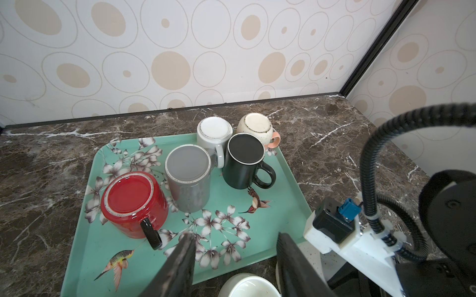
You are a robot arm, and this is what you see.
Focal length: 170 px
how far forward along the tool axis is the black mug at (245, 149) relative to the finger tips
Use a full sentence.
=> Ignoring sideways offset, the black mug at (245, 149) is ahead of the fingertips along the tool axis by 24 cm.
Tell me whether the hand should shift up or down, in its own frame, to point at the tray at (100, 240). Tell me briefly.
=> Move the gripper down.
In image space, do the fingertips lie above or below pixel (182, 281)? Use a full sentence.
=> The fingertips appear above pixel (182, 281) in the camera image.
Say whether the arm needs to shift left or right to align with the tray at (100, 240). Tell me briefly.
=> The tray at (100, 240) lies to the gripper's left.
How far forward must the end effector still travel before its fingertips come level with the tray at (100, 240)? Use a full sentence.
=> Counting only the direction the gripper points, the tray at (100, 240) is ahead of the jaw tips by 14 cm.
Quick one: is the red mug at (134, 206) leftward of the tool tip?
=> Yep
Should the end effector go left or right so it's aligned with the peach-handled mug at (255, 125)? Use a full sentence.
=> In the photo, the peach-handled mug at (255, 125) is found to the right of the gripper.
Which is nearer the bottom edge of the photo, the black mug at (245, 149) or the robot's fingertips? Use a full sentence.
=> The robot's fingertips are closer to the bottom edge than the black mug at (245, 149).
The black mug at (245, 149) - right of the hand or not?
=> Yep
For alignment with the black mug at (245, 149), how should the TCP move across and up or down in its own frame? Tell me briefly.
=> Shift 2 cm right and 7 cm down.
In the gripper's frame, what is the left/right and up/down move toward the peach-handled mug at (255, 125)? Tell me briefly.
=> Shift 5 cm right and 4 cm down.
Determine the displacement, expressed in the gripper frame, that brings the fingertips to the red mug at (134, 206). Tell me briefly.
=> You'd move 15 cm left, 10 cm down and 13 cm forward.
